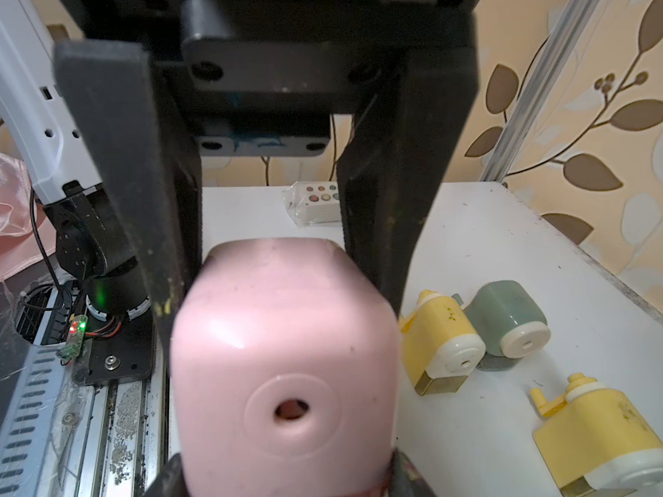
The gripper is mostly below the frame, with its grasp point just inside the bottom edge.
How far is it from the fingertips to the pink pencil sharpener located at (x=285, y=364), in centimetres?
I'd put it at 4.2 cm.
